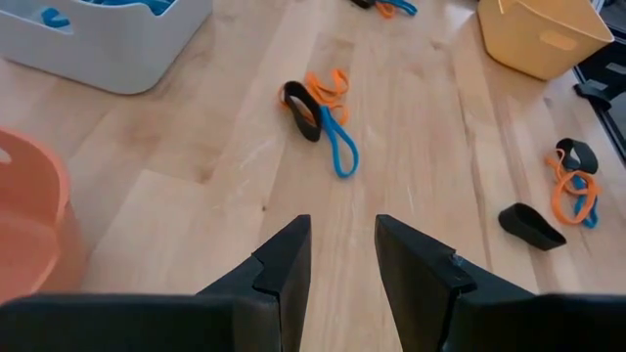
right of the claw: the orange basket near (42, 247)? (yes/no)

no

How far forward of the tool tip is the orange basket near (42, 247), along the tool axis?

Roughly 62mm.

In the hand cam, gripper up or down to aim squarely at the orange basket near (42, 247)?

Should be down.

